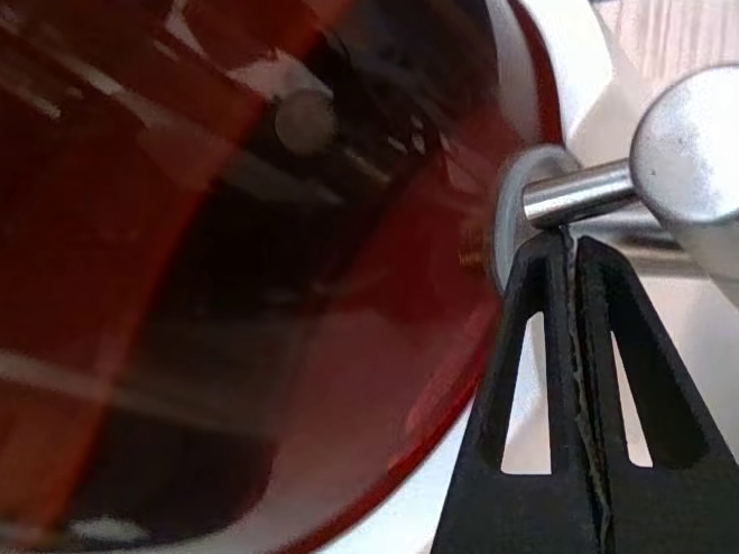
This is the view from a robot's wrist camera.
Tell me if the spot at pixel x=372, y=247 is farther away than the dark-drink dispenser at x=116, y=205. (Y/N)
Y
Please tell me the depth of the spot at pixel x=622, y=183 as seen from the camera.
11.1 centimetres
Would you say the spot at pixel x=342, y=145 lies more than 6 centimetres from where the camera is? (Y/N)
Y
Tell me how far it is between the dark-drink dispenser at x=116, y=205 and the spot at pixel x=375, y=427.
6.3 centimetres
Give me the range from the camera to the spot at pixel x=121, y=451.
13.8 centimetres
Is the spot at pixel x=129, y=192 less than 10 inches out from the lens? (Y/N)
Y
